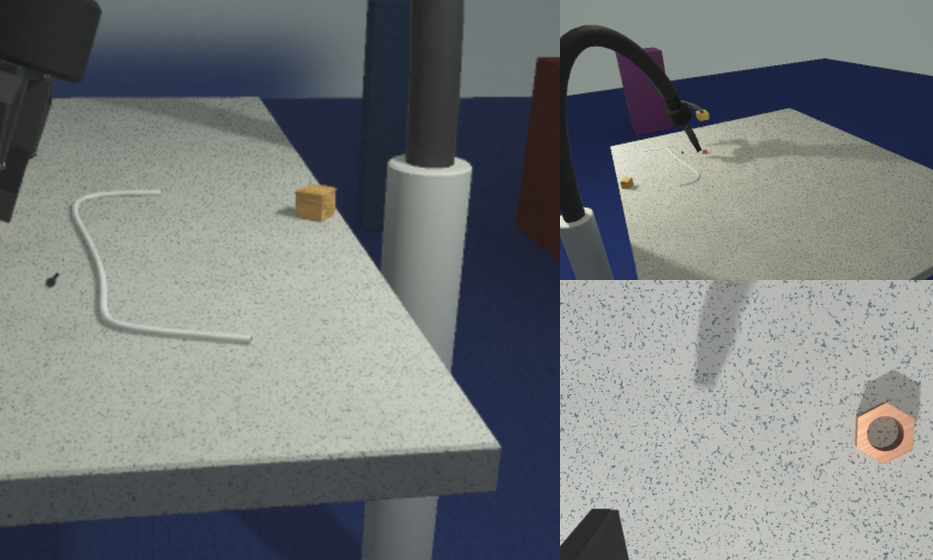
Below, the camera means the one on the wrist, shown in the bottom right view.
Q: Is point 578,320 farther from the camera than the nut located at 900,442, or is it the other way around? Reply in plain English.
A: It's point 578,320.
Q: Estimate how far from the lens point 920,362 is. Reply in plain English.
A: Somewhere near 4.8 inches.
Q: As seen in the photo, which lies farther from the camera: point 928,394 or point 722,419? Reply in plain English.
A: Point 722,419 is further away.
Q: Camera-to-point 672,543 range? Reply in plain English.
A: Roughly 5.9 inches from the viewpoint.
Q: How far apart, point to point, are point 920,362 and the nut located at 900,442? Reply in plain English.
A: About 1.2 inches apart.
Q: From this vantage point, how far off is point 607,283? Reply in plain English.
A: Close to 5.9 inches.
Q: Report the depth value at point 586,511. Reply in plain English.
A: Estimated at 6.3 inches.
